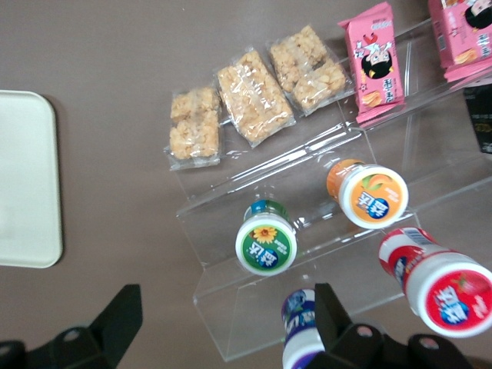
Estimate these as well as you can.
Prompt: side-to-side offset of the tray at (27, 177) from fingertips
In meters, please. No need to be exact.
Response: Left by 0.33 m.

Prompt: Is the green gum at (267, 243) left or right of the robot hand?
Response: Right.

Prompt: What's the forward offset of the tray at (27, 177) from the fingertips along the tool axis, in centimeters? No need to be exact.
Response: 29 cm.

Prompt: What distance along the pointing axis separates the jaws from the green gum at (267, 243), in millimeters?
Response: 106 mm.

